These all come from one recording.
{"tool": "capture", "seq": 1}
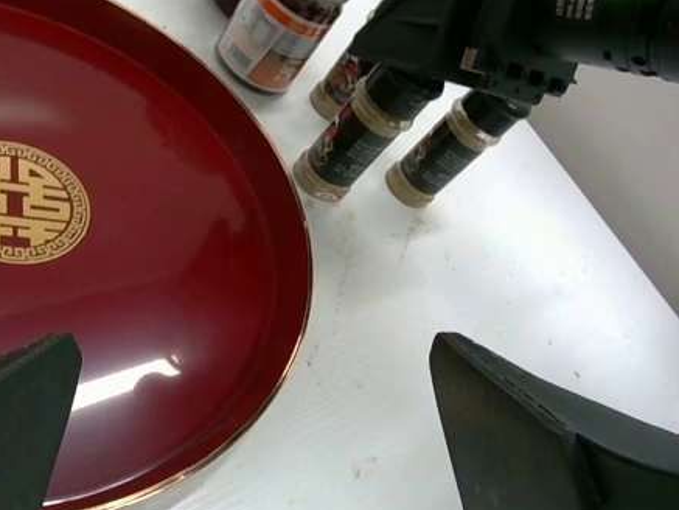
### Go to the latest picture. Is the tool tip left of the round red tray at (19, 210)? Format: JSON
{"answer": false}

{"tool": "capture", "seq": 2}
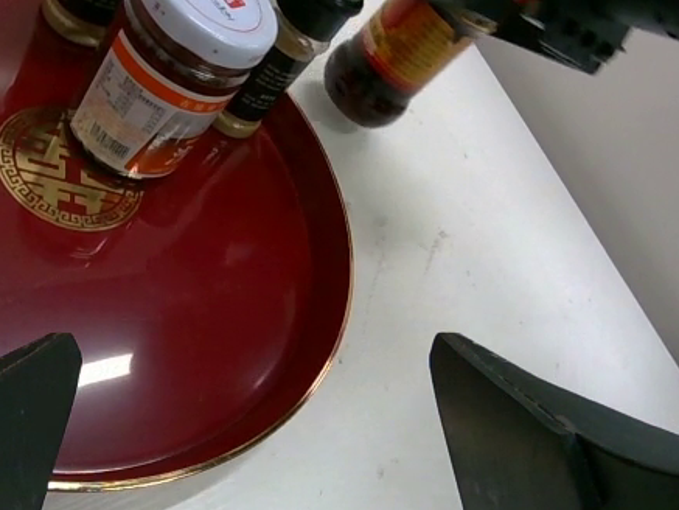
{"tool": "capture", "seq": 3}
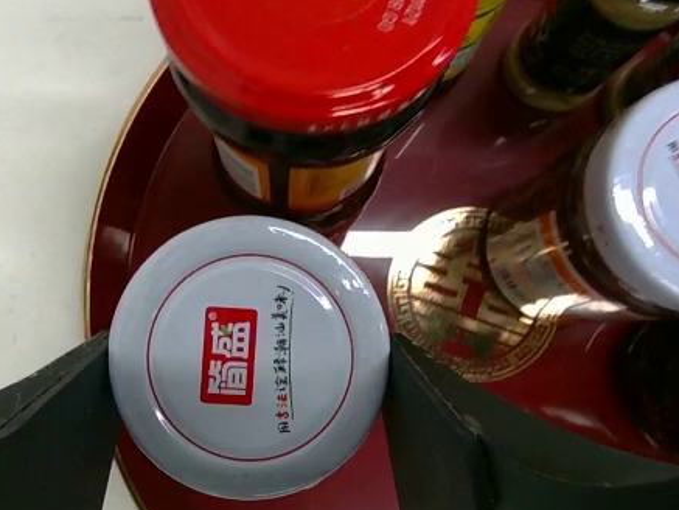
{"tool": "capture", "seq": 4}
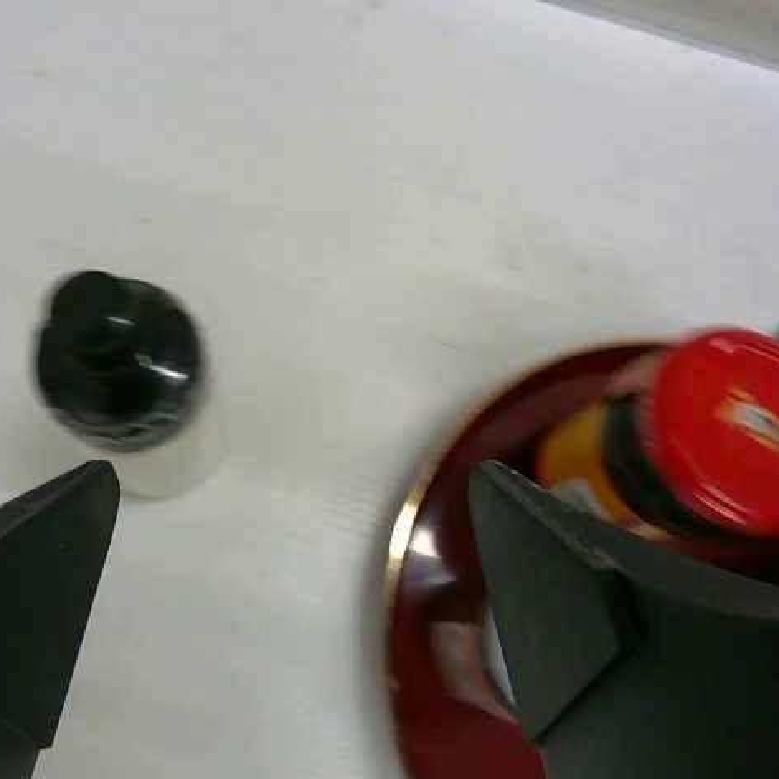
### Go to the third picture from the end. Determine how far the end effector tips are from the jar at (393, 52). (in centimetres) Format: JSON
{"answer_cm": 28.5}

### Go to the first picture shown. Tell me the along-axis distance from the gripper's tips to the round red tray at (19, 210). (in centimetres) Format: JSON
{"answer_cm": 12.1}

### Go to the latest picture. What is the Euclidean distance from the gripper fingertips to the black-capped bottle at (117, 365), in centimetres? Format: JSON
{"answer_cm": 8.3}

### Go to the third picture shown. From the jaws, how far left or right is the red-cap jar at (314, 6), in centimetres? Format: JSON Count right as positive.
{"right_cm": 1.3}

